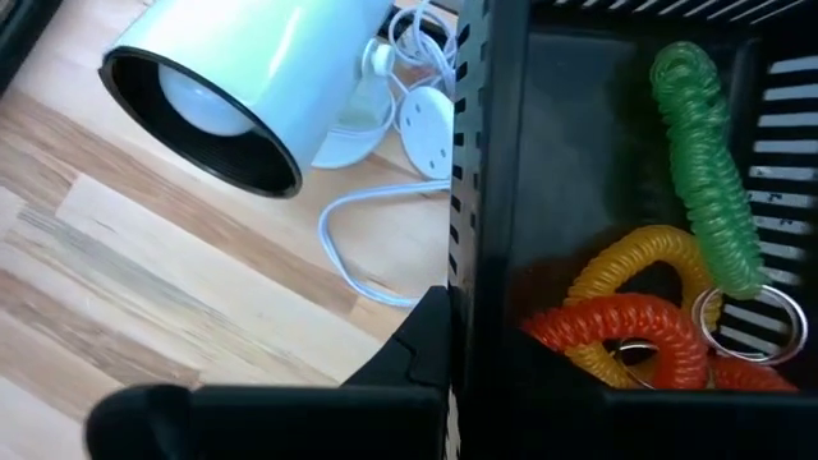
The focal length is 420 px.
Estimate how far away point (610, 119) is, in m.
0.144
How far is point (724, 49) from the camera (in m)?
0.143
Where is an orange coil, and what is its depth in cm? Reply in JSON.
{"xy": [623, 314], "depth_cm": 12.0}
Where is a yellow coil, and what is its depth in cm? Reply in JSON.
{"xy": [655, 243], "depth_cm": 13.5}
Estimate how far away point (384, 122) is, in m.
0.323
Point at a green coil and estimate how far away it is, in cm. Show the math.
Position in the image: (688, 96)
Endpoints: (676, 44), (737, 298)
Size in pixels = √((737 − 676)² + (298 − 44)²) = 261 px
Real size ≈ 8.6 cm
Depth = focal length × real size ÷ size in pixels = 420 × 8.6 ÷ 261 = 13.8 cm
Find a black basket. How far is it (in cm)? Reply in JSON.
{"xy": [560, 183], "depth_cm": 14.3}
